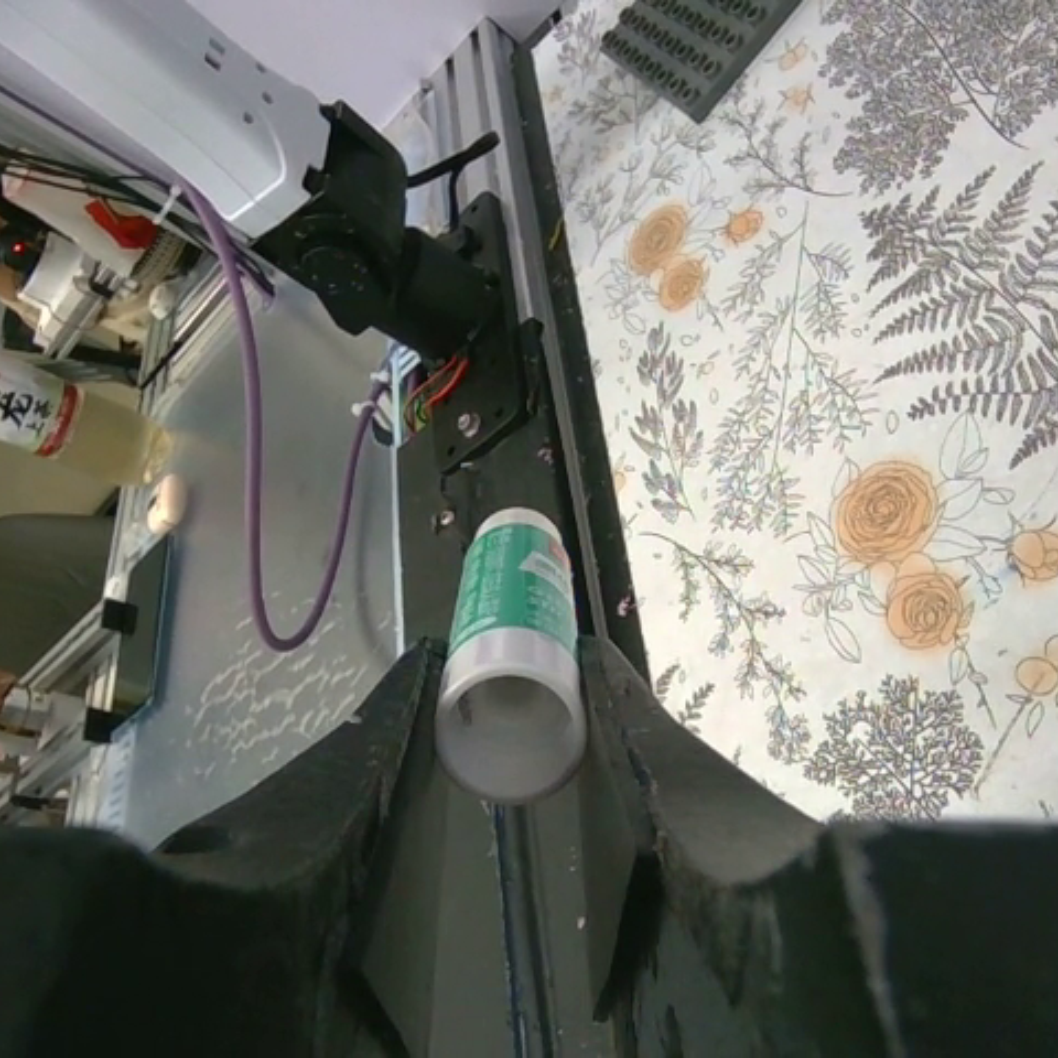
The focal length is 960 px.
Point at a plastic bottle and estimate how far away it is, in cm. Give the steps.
Pixel: (5, 397)
Endpoints: (20, 447), (48, 372)
Size in pixels = sqrt((48 - 20)^2 + (447 - 372)^2) = 80 px
Physical size ≈ 7.1 cm
Distance from the camera = focal length * physical size / size in pixels = 960 * 7.1 / 80 = 85.2 cm
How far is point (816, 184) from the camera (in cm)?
42.1
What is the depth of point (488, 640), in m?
0.125
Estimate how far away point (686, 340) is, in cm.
44.9
